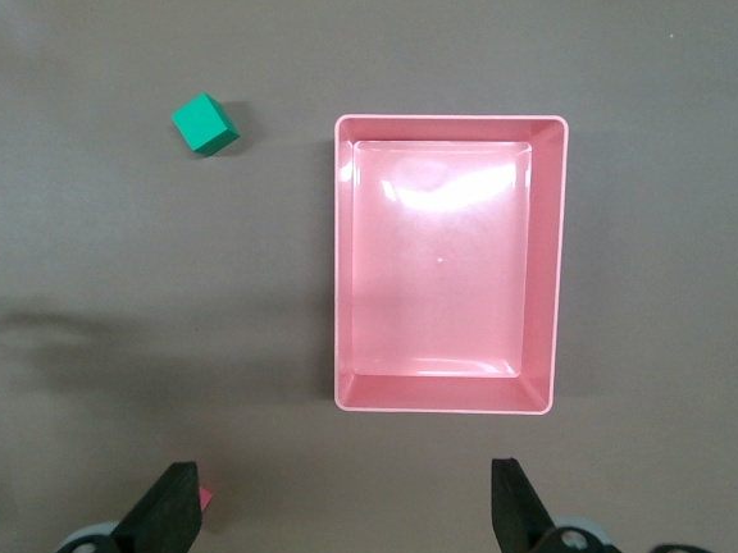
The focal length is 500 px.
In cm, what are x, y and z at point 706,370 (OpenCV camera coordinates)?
(43.5, 12.1, 62.3)

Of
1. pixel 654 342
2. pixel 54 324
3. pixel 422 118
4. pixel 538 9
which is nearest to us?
pixel 422 118

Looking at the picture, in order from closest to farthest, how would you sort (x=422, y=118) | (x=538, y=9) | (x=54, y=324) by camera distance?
(x=422, y=118) < (x=538, y=9) < (x=54, y=324)

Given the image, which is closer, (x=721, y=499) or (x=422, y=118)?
(x=422, y=118)

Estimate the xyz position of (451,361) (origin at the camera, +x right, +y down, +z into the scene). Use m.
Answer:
(0.107, 0.111, 0.641)

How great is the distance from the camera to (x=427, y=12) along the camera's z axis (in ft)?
1.947

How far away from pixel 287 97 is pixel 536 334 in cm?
41.6

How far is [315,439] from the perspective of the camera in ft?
2.185

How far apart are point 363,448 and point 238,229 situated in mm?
333

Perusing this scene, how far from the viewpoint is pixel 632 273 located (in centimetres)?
61.4

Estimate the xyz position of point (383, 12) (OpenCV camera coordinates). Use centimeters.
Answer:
(1.8, -31.7, 59.6)

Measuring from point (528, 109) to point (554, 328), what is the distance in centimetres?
26.8

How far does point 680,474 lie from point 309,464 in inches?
19.58

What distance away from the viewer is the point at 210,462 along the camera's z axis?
679 millimetres

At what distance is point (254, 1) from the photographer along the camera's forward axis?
1.982 ft

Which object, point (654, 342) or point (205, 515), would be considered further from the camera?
point (205, 515)

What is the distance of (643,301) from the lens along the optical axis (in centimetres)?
61.8

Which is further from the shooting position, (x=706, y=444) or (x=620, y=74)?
(x=706, y=444)

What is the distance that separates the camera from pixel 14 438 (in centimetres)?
69.2

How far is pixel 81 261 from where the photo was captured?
2.152 ft

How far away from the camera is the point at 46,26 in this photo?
62.2 centimetres

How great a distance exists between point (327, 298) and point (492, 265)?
0.214 metres

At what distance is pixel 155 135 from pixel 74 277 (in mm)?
218
